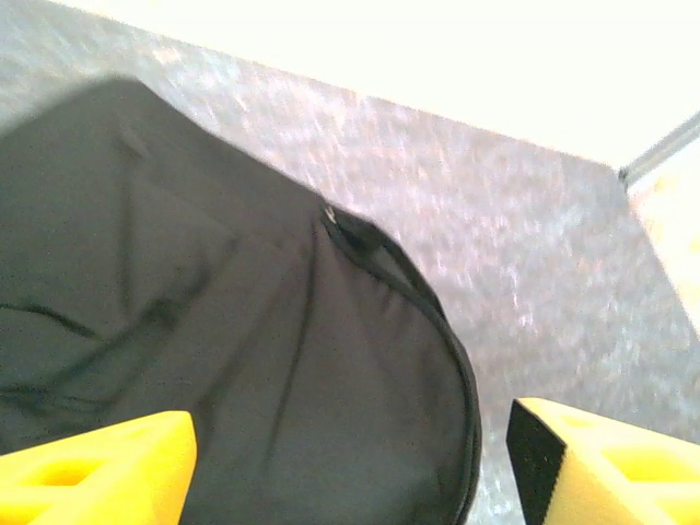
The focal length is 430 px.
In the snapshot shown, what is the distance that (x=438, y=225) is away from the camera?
1.885 ft

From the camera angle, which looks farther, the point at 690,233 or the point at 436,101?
the point at 690,233

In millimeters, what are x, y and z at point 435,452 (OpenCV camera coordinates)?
(62, 129, 292)

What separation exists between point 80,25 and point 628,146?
94.1cm

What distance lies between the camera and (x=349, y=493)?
0.27 m

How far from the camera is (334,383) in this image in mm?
304

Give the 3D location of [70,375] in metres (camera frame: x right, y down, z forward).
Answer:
(-0.157, 0.064, 0.245)

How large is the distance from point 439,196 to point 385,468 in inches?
16.22

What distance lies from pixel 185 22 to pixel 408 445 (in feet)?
1.94

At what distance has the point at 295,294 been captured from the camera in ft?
1.06

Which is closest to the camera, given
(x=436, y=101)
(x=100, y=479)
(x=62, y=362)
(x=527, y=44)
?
(x=100, y=479)

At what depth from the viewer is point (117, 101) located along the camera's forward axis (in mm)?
336

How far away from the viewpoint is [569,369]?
53.3 cm

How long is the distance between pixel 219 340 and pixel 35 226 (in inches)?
5.41

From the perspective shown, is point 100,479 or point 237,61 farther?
point 237,61

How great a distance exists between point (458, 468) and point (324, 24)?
57.2 centimetres

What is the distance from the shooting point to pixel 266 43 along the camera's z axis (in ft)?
2.00

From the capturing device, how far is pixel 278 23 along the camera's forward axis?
58.9 centimetres

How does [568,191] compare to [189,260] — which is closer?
[189,260]

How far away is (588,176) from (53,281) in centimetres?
84.1

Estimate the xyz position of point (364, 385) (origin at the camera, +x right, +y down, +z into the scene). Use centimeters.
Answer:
(1.5, 8.8, 31.1)

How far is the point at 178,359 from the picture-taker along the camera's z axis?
26.4 cm

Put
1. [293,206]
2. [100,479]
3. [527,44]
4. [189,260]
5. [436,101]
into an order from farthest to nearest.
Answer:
[436,101] → [527,44] → [293,206] → [189,260] → [100,479]
